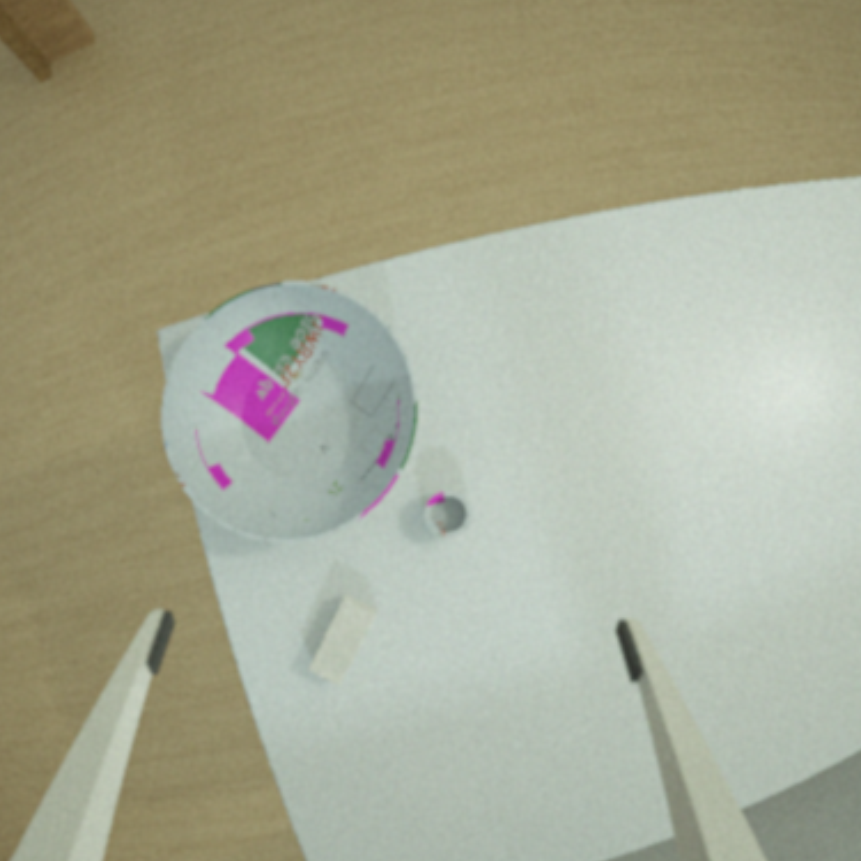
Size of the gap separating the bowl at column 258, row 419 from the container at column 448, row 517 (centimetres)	3.5
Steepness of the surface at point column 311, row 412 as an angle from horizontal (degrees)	0
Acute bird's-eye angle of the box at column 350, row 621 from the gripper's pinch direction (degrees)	65
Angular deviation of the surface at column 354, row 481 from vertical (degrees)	48
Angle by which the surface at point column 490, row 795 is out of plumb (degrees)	90
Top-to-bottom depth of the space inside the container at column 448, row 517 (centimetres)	1.7
